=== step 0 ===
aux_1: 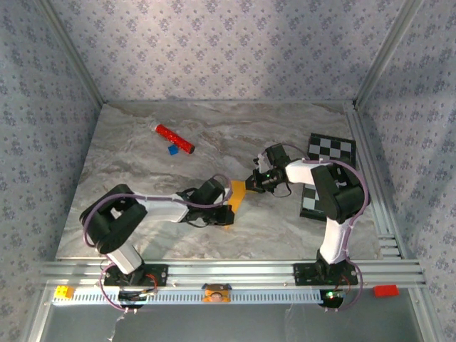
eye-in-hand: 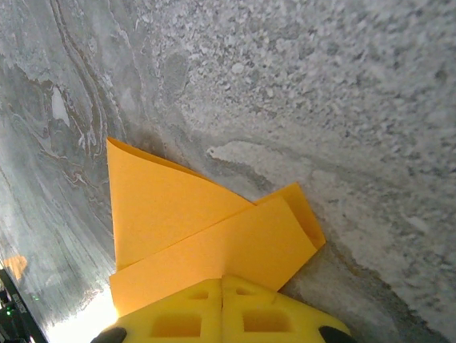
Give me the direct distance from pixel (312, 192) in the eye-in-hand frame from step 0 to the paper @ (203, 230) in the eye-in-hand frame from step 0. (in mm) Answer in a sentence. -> It's about 39 mm.
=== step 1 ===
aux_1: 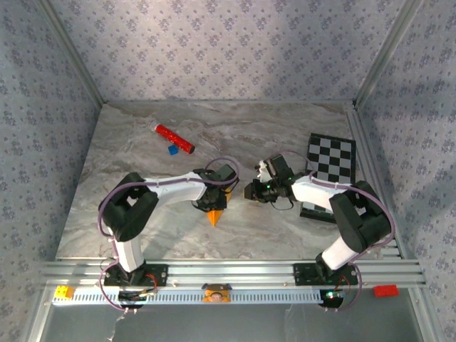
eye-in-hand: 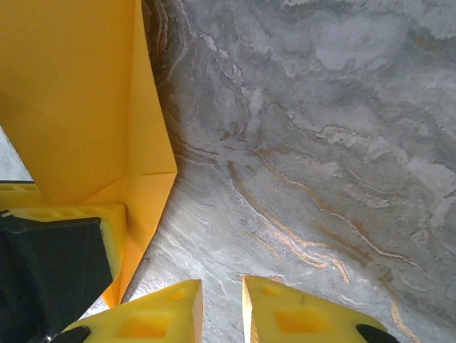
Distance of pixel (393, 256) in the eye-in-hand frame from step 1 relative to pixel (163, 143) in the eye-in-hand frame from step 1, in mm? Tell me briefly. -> roughly 104 mm
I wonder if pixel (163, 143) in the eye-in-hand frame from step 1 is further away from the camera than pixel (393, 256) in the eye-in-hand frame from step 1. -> yep
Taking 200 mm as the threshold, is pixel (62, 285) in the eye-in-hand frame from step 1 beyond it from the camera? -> nope
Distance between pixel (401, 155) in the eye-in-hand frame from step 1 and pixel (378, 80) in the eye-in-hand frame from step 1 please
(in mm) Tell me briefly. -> Best guess: 22 mm.
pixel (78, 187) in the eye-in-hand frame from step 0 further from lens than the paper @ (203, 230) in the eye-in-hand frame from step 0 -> yep
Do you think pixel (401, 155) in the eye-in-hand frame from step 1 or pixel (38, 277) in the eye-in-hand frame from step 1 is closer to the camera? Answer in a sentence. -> The nearer one is pixel (401, 155) in the eye-in-hand frame from step 1.
